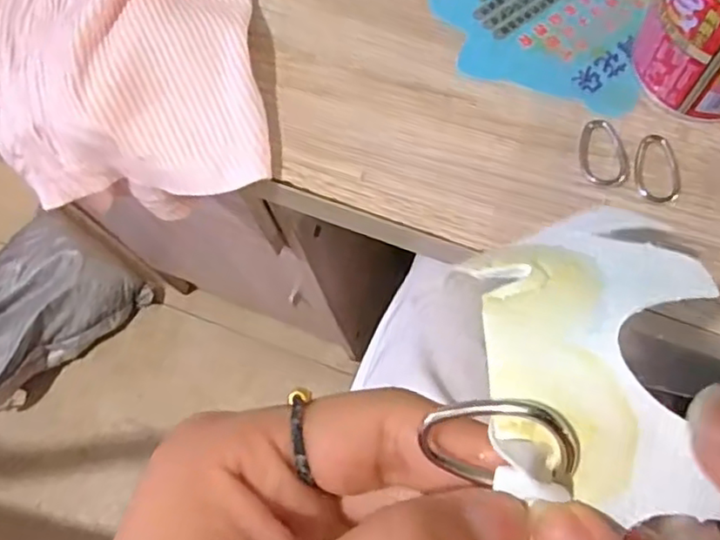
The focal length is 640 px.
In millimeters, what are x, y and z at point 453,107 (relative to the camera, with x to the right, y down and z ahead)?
(44, -75, 288)

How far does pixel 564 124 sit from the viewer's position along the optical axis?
0.280 meters

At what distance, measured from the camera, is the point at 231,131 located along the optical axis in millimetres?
280

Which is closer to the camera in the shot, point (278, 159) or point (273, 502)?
point (273, 502)

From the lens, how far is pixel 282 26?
12.11 inches

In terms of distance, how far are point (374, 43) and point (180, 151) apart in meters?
0.103

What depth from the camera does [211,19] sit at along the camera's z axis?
289 mm

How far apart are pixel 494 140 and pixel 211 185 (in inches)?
5.00

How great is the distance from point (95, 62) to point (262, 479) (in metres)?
0.221

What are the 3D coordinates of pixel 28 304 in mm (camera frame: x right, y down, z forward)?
(-460, 46, 968)

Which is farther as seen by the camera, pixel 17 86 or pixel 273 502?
pixel 17 86

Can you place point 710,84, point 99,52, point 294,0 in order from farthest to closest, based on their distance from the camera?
point 294,0 > point 99,52 > point 710,84

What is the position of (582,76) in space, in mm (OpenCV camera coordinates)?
(106, -92, 288)

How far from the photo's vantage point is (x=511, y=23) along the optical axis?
0.984 ft

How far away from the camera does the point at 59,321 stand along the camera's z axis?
0.953 meters

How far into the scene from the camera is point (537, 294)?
123mm

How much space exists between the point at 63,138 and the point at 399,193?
14.6 cm

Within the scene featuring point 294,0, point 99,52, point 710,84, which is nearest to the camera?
point 710,84

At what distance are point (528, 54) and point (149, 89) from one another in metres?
0.172

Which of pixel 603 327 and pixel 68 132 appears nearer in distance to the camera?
pixel 603 327

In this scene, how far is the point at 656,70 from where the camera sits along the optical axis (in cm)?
26.4

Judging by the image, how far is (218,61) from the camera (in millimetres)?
285

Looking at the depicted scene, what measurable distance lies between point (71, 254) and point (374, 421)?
950mm
